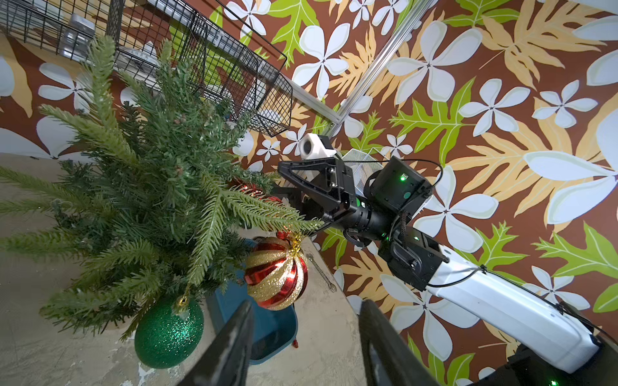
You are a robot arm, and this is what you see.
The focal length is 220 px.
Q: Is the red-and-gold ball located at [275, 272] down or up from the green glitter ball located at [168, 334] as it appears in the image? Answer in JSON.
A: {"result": "up"}
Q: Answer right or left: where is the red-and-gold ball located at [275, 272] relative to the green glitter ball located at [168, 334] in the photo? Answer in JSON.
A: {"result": "right"}
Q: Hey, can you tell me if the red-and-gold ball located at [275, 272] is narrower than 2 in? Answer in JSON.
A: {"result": false}
